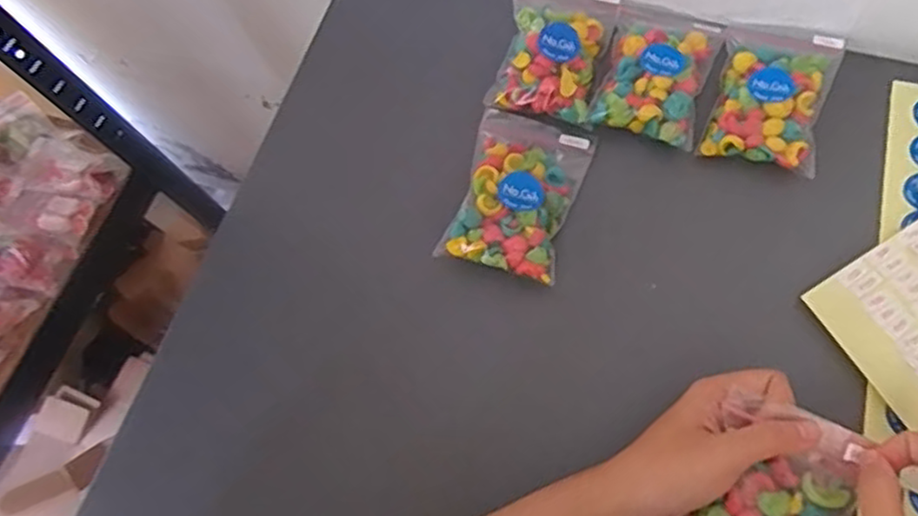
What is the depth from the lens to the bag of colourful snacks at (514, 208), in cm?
43.9
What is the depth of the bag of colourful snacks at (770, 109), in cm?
46.0
